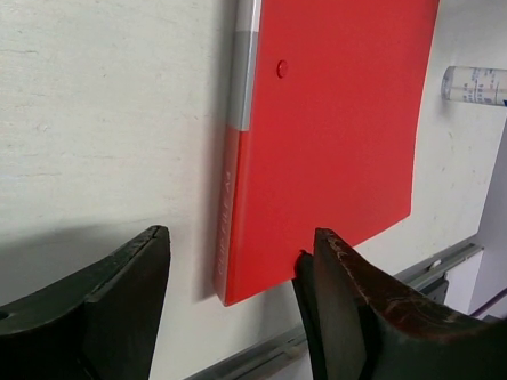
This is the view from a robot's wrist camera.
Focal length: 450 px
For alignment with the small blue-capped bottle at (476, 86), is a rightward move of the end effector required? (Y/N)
Y

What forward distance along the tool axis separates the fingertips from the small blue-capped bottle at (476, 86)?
24.4 centimetres

